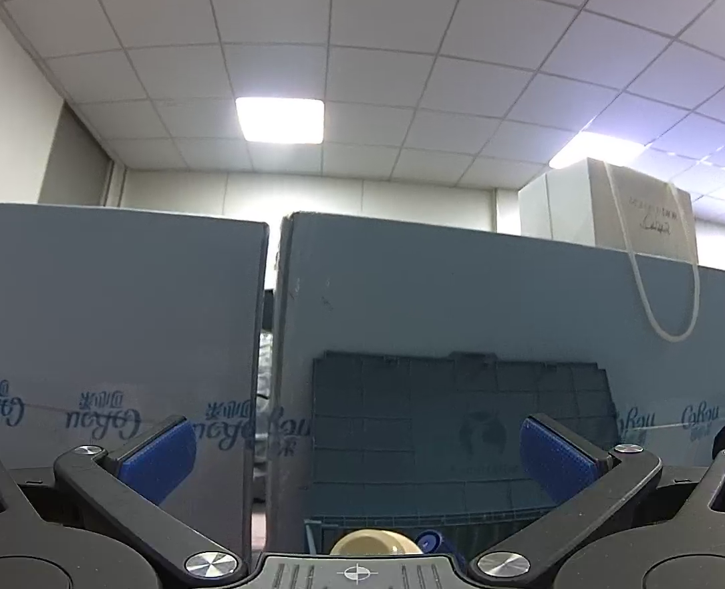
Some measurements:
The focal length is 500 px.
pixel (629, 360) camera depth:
13 in
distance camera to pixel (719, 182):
137 in
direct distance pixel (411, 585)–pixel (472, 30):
104 in
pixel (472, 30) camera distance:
89 in
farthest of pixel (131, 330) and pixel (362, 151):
pixel (362, 151)
